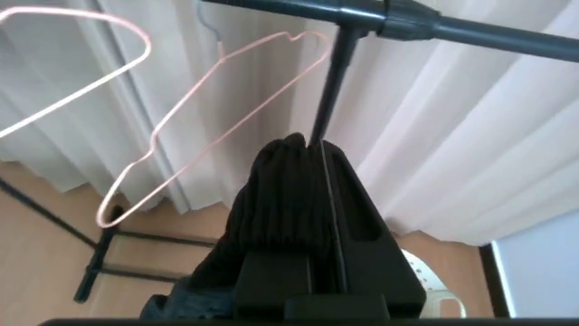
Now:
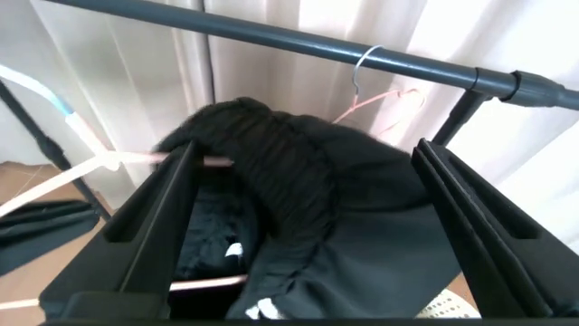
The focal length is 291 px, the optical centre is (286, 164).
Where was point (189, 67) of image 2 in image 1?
[79, 27]
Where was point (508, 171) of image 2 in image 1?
[447, 125]
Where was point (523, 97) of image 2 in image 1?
[396, 28]
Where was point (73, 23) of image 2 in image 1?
out of view
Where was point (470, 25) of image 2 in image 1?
out of view
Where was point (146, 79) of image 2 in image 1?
[35, 44]
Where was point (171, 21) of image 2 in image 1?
out of view
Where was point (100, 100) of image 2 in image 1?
out of view
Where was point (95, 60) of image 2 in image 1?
out of view
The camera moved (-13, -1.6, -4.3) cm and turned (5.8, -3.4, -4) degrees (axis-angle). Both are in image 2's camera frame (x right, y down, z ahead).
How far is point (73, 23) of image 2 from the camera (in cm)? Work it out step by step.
Match in image 1: out of view, so can't triangulate
Depth by eye: about 56.7 cm
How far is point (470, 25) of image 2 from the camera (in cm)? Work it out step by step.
Match in image 1: out of view, so can't triangulate
Depth by eye: about 48.2 cm
